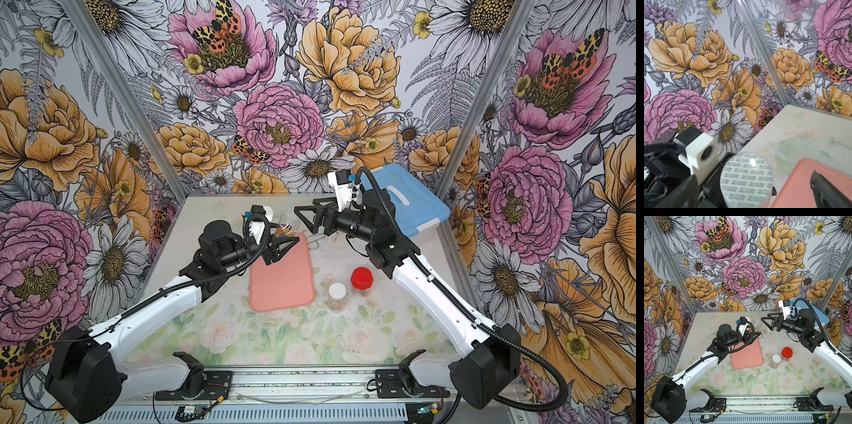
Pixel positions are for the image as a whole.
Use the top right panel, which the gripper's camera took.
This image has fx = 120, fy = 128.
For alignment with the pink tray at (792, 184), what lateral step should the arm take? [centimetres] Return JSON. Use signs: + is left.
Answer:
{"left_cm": -13.5}
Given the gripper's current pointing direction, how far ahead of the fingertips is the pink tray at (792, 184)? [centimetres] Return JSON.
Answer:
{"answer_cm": 23.0}
